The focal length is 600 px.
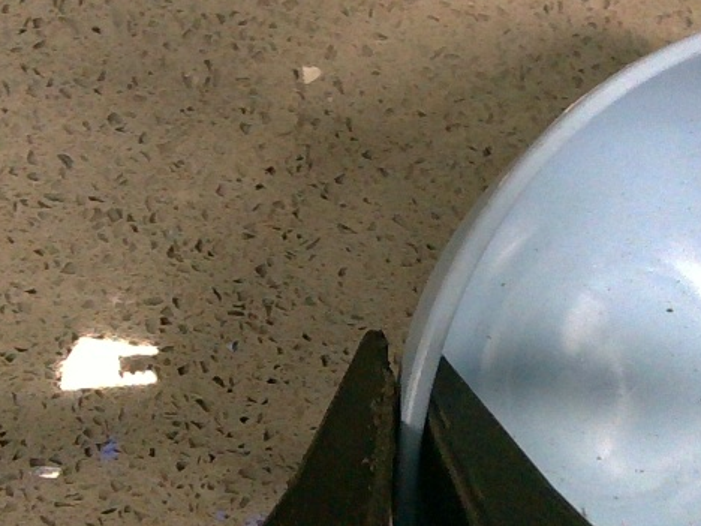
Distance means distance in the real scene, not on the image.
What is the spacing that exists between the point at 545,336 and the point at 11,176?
0.114m

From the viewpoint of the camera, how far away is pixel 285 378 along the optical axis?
13.1 cm

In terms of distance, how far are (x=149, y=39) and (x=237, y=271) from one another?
5.2 centimetres

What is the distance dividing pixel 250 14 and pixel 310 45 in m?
0.015

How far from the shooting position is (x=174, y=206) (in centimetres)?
12.5

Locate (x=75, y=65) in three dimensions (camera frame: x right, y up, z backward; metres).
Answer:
(-0.057, 0.041, -0.120)

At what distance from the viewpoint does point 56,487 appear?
0.120 metres

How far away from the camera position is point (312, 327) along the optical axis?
0.435ft

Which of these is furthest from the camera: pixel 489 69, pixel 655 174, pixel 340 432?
pixel 489 69

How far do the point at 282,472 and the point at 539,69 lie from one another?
0.368ft

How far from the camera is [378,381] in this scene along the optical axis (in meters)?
0.083

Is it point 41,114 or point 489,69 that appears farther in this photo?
point 489,69

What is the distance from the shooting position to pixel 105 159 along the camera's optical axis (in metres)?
0.122

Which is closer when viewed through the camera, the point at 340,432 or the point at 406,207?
the point at 340,432

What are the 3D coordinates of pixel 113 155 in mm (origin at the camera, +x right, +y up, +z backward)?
(-49, 22, -122)

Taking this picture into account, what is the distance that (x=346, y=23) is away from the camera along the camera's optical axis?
13.3cm

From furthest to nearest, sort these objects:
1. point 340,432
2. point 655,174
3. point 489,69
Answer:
point 489,69
point 655,174
point 340,432

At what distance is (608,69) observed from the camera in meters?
0.152

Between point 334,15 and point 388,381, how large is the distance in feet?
0.287

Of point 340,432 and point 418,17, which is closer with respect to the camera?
point 340,432

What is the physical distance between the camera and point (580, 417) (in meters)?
0.130

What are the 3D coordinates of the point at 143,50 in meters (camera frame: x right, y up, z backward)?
(-0.044, 0.045, -0.123)

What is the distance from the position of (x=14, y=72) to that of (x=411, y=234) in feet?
0.297
